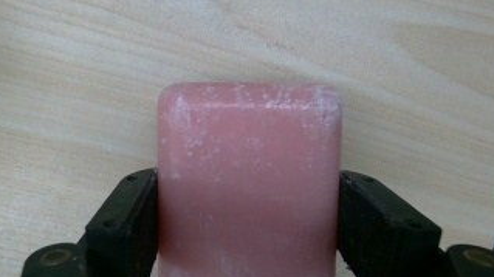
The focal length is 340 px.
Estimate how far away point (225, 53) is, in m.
0.12
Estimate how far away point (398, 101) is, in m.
0.12
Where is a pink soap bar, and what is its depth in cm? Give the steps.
Location: (251, 133)
Edges: (160, 212), (336, 212)
Span in pixels = 336 - 160 = 176 px
Actual span: about 4.3 cm
Depth = focal length * actual span / span in pixels = 340 * 4.3 / 176 = 8.3 cm
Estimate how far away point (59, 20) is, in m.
0.12
